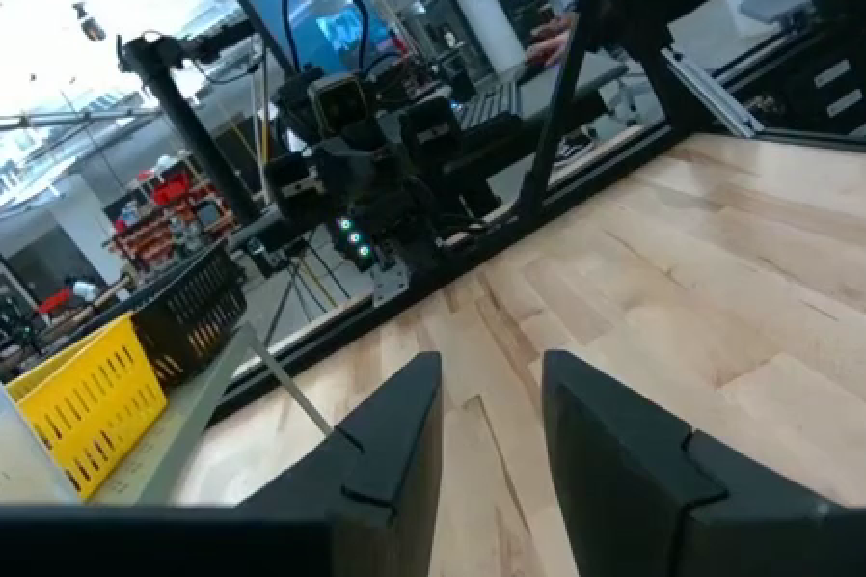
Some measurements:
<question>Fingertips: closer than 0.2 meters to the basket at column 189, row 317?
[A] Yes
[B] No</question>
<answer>B</answer>
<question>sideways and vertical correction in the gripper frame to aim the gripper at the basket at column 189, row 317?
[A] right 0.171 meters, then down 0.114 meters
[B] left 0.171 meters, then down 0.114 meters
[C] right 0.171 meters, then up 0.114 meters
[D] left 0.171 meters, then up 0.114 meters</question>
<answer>B</answer>
